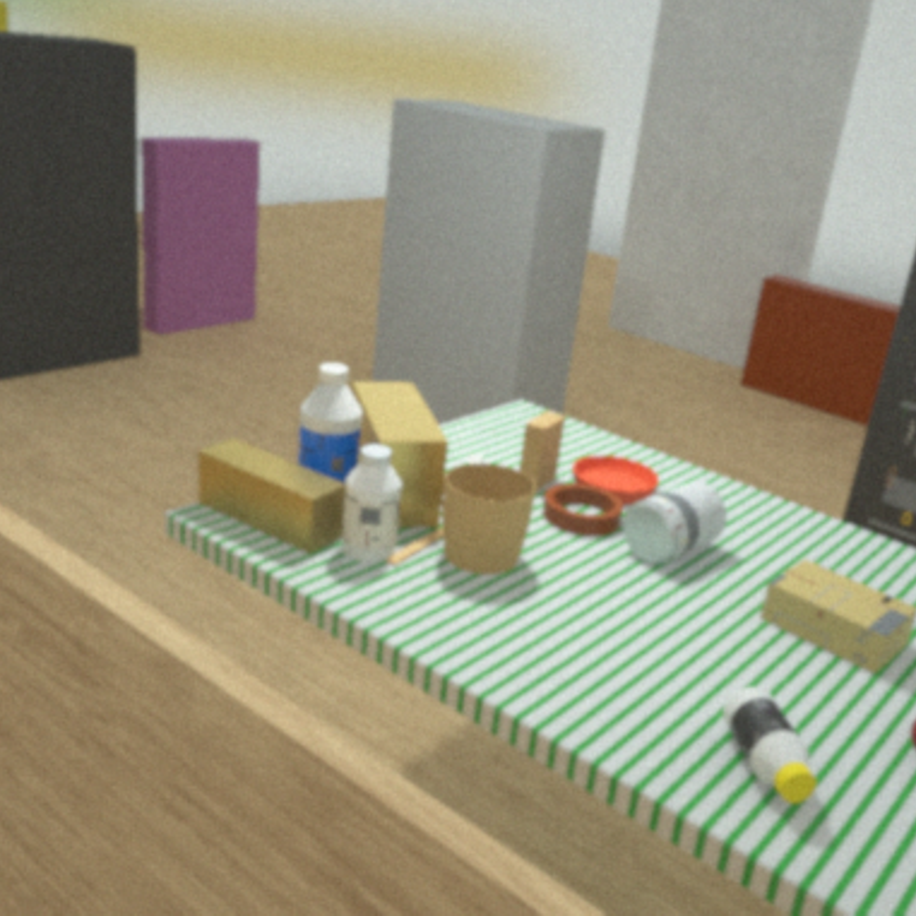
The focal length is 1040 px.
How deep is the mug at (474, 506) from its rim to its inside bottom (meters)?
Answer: 0.09
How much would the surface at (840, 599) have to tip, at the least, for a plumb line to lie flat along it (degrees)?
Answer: 89
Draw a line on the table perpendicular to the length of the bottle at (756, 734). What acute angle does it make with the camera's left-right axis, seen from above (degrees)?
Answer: 11
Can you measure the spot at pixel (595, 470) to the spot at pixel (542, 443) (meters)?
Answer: 0.14
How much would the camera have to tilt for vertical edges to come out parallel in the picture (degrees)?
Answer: 23
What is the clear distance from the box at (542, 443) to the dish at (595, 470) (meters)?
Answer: 0.02
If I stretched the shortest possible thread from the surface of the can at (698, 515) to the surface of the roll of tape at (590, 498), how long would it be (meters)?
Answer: 0.03
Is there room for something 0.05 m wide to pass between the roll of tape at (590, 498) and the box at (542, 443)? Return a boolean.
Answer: false
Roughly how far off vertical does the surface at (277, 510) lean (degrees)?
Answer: 0
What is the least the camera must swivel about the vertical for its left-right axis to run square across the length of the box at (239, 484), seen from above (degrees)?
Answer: 57
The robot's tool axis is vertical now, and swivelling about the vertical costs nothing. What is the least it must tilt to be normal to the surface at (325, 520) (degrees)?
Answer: 90
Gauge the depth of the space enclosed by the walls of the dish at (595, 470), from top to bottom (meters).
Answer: 0.02
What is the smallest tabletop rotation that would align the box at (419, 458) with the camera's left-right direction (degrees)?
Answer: 76
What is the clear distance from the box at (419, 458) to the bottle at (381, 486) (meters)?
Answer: 0.02
